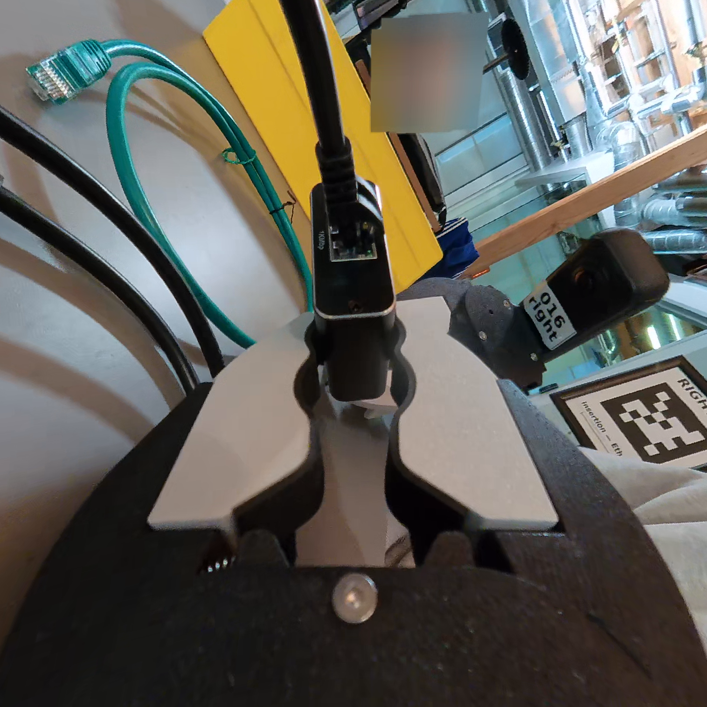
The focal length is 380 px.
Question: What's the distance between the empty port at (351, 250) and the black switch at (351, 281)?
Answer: roughly 0.009 meters

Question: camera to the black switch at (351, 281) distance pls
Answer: About 0.100 meters from the camera.

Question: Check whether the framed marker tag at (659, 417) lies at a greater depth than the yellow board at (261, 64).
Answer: Yes

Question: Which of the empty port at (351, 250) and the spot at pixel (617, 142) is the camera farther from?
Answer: The spot at pixel (617, 142) sits farther back.

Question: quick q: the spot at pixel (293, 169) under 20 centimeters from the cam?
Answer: No

